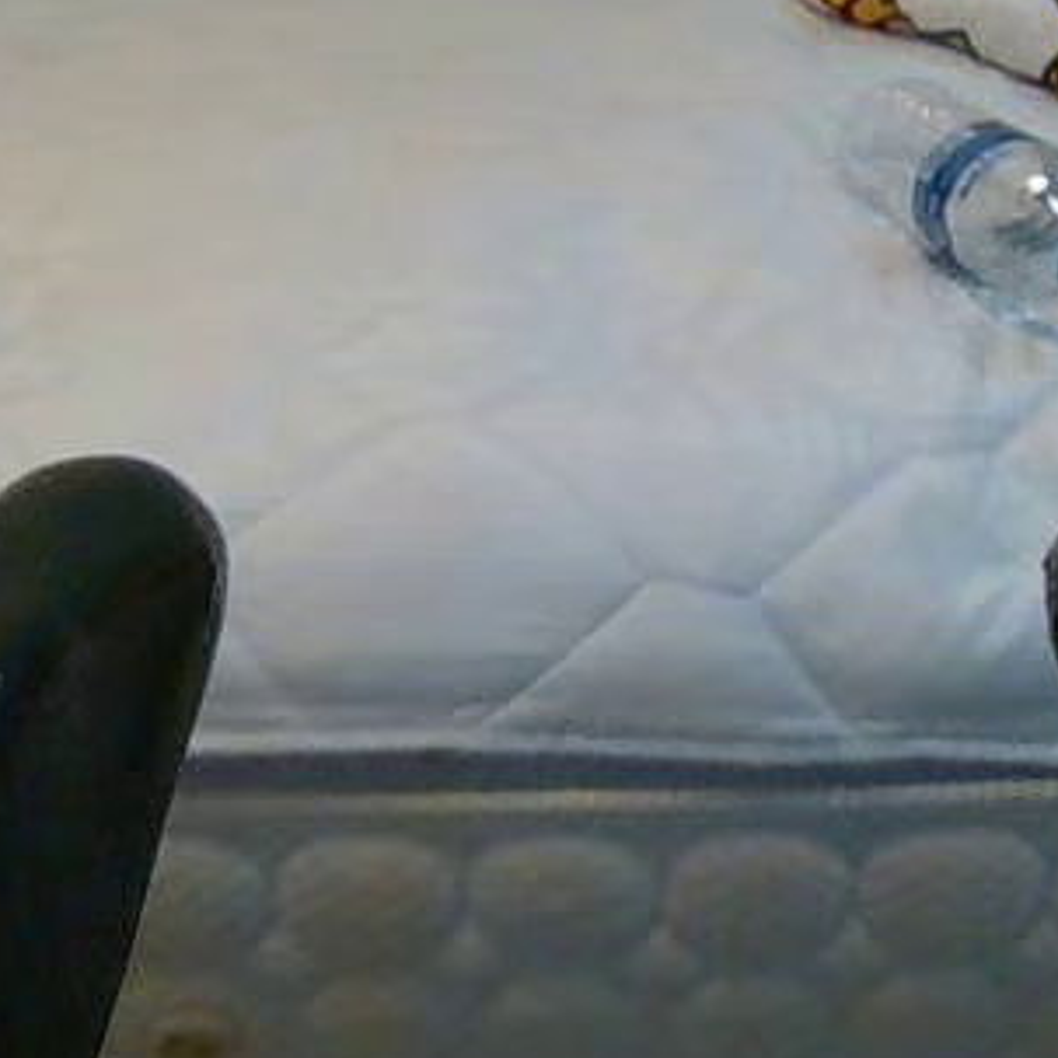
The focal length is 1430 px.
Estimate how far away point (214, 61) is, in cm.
86.8
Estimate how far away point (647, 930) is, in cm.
47.3
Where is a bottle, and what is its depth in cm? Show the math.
Location: (1007, 211)
Edges: (940, 262), (1042, 142)
Apparent span = √((1042 − 940)² + (262 − 142)²) = 157 px
Actual span ≈ 6.1 cm
Distance from the camera = focal length × actual span / apparent span = 1430 × 6.1 / 157 = 55.6 cm
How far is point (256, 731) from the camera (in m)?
0.446
